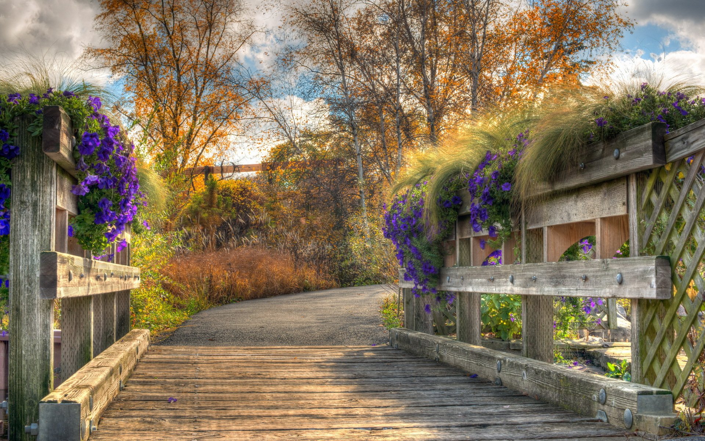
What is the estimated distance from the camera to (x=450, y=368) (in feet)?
14.0

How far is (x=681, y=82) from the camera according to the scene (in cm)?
283

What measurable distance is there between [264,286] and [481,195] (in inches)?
335

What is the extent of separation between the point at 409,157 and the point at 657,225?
3168mm

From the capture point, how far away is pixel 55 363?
4.29 metres

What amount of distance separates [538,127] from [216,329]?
5.55 metres

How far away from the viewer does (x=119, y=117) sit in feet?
11.4

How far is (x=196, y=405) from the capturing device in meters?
3.06

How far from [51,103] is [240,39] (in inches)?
648

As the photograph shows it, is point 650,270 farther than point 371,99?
No

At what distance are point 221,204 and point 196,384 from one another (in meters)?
14.6

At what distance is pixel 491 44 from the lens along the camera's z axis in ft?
41.8

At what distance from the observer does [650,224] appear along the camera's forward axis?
8.28 ft

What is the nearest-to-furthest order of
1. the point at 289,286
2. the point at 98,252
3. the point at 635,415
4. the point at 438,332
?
the point at 635,415 → the point at 98,252 → the point at 438,332 → the point at 289,286

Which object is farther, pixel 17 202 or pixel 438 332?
pixel 438 332

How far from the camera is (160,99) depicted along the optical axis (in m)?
16.8

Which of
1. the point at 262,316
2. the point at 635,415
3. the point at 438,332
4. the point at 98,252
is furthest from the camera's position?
the point at 262,316

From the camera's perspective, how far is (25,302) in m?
2.54

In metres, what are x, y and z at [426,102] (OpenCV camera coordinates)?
(1.60, -2.53, 11.95)

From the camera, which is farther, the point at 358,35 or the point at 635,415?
the point at 358,35

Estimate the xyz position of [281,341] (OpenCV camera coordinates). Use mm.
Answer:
(-873, 1479, 6789)

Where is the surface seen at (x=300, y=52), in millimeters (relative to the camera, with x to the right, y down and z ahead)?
(-1390, -4453, 14750)

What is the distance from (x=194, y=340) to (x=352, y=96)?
8734 millimetres
